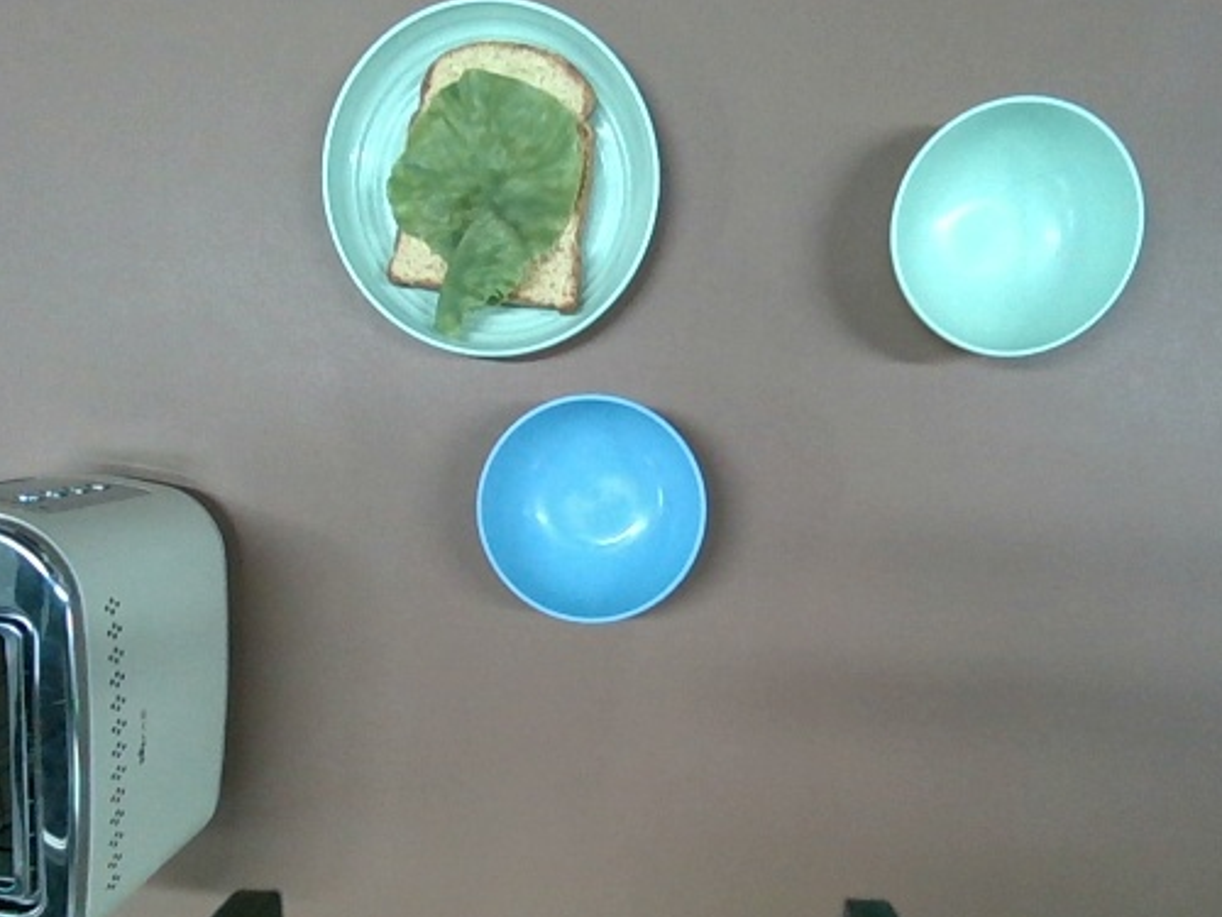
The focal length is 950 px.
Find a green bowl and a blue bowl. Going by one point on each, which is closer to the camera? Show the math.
Green bowl: pixel (1020, 201), depth ≈ 54.8 cm
Blue bowl: pixel (592, 502), depth ≈ 60.4 cm
Depths: 54.8 < 60.4
Closer to the camera: green bowl
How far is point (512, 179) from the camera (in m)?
0.543
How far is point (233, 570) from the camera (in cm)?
63.4
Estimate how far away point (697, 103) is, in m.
0.559
